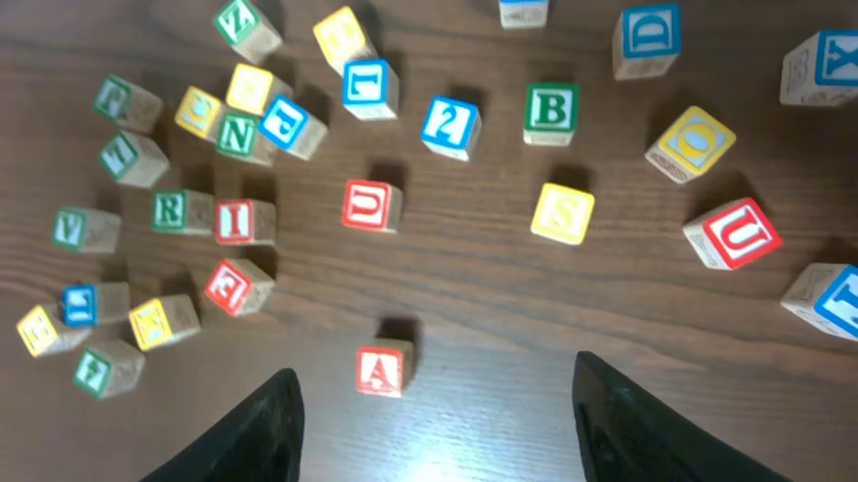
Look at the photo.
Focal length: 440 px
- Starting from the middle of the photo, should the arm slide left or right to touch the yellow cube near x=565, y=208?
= right
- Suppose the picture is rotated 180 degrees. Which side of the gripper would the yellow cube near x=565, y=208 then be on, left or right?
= left
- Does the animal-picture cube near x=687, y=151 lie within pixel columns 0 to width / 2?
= no
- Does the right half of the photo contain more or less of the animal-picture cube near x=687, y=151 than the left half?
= more
